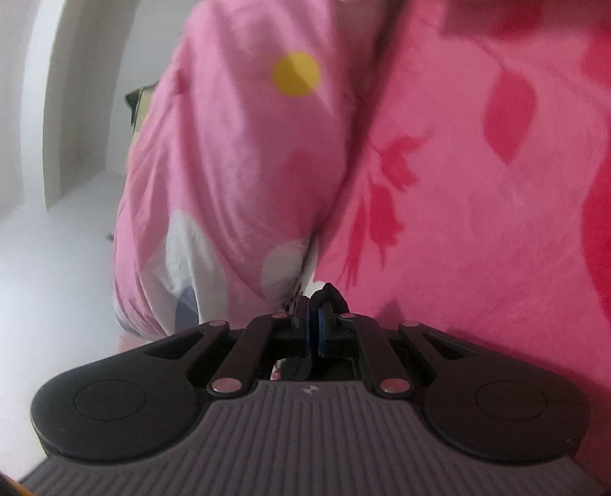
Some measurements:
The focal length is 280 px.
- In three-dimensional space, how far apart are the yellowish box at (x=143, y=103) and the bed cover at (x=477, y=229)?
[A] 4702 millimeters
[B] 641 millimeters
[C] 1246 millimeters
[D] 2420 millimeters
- [D] 2420 millimeters
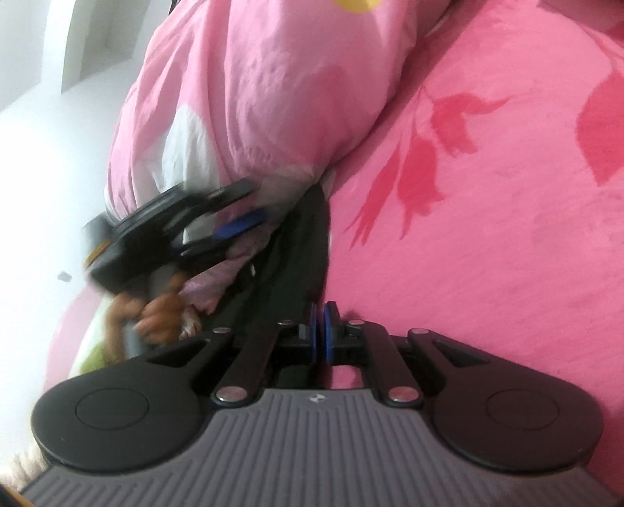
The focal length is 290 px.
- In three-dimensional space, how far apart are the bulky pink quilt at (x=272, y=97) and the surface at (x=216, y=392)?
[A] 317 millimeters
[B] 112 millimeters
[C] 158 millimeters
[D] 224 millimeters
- [D] 224 millimeters
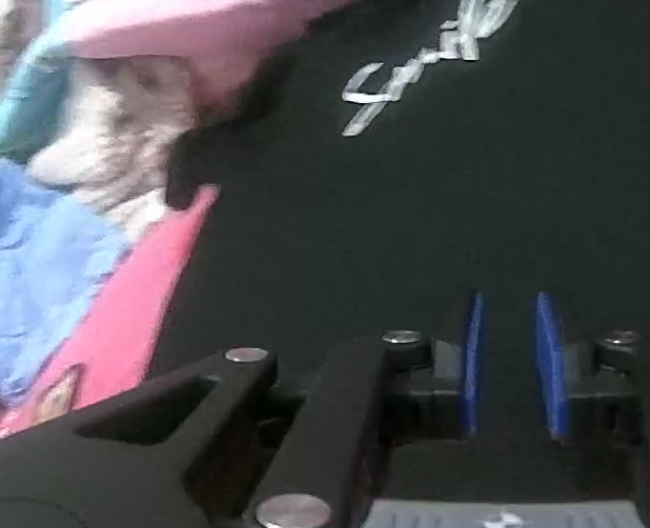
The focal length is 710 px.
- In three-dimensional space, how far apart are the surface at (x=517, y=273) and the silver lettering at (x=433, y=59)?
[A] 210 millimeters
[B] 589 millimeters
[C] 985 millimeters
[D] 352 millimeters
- [A] 210 millimeters
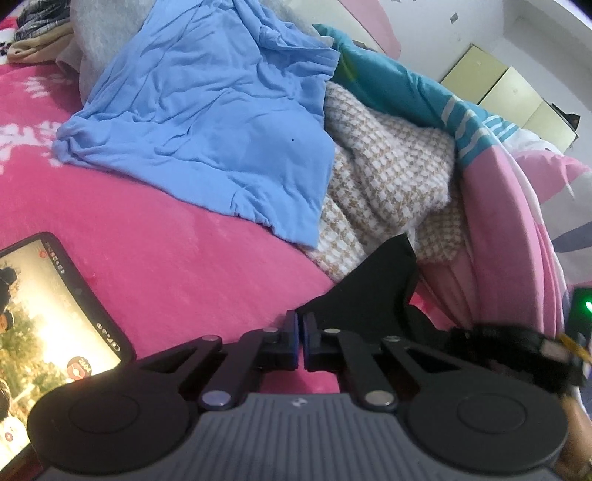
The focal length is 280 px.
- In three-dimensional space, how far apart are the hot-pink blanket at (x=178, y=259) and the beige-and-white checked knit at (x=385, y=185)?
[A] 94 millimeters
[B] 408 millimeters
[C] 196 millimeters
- [C] 196 millimeters
